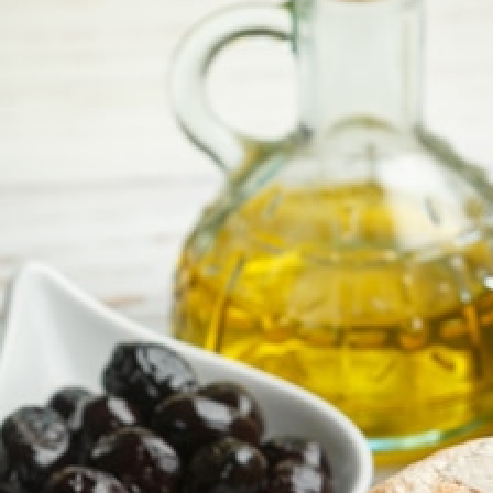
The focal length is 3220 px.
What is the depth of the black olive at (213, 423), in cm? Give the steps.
Opposite edges: (155, 429), (254, 404)
True size ≈ 2.8 cm
Apparent size = √((254 - 155)² + (429 - 404)²) = 102 px
Distance = focal length × true size / apparent size = 3220 × 2.8 / 102 = 88.4 cm
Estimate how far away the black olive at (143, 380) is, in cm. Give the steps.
Opposite edges: (119, 343), (185, 390)
True size ≈ 2.3 cm
Apparent size = √((185 - 119)² + (390 - 343)²) = 81 px
Distance = focal length × true size / apparent size = 3220 × 2.3 / 81 = 91.4 cm
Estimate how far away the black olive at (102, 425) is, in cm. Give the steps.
Opposite edges: (73, 454), (133, 408)
True size ≈ 2.1 cm
Apparent size = √((133 - 73)² + (454 - 408)²) = 76 px
Distance = focal length × true size / apparent size = 3220 × 2.1 / 76 = 89.0 cm
